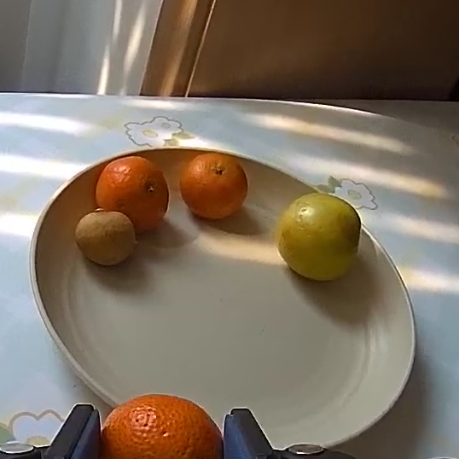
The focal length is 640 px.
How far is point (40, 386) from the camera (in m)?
0.28
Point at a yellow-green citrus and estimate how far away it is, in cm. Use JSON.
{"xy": [320, 235], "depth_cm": 32.6}
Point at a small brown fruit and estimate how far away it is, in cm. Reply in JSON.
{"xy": [104, 235], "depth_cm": 31.1}
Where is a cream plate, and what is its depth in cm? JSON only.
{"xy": [256, 368], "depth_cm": 30.4}
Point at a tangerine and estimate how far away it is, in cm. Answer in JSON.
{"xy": [162, 455], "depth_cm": 14.3}
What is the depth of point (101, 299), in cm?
31.1
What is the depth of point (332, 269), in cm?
33.3
